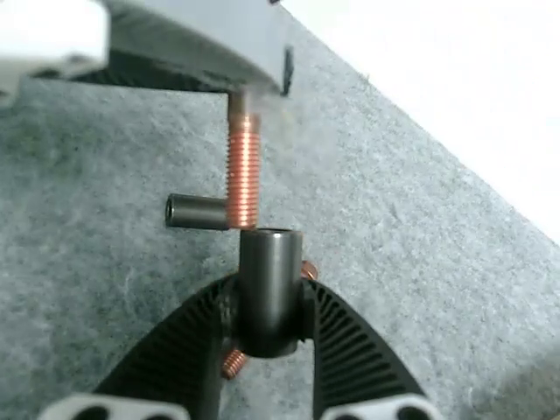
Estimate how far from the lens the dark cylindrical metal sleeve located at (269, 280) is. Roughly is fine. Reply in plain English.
It's about 4 in away.
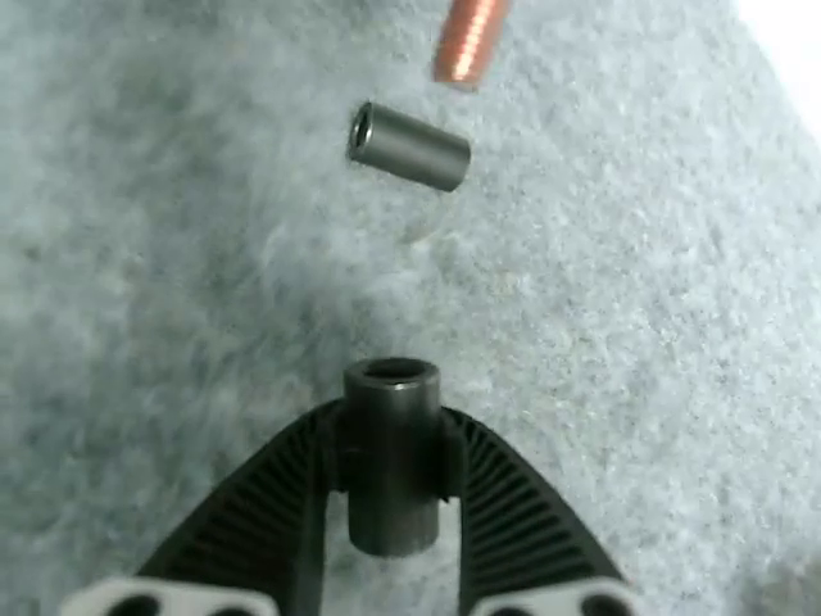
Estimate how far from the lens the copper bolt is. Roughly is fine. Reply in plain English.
It's about 3 in away.
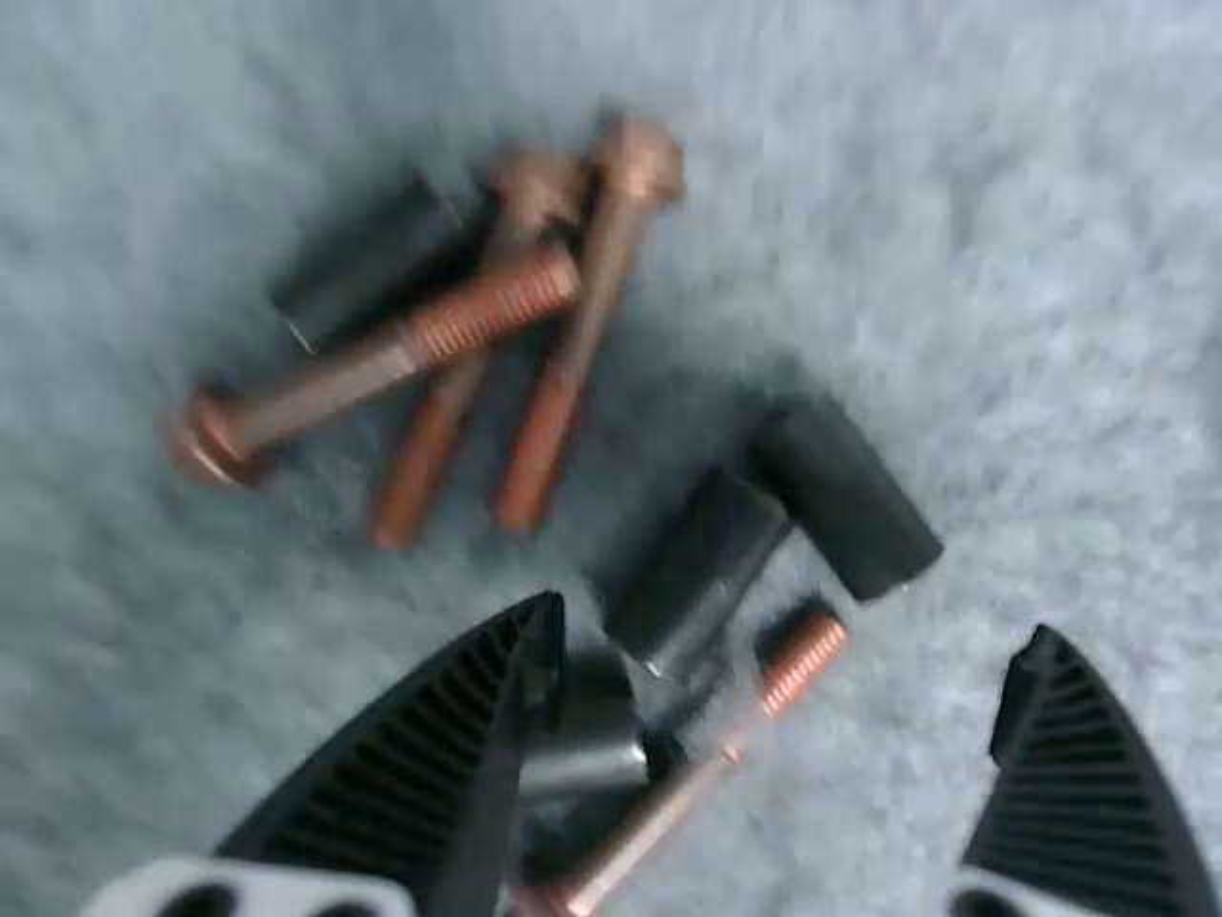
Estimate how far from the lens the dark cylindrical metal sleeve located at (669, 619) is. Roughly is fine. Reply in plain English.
It's about 5 in away.
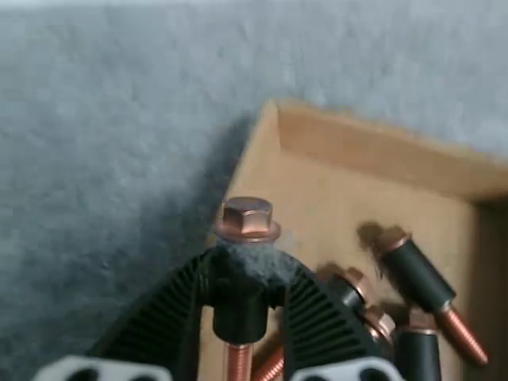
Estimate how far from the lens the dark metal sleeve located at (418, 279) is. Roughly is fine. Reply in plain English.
It's about 7 in away.
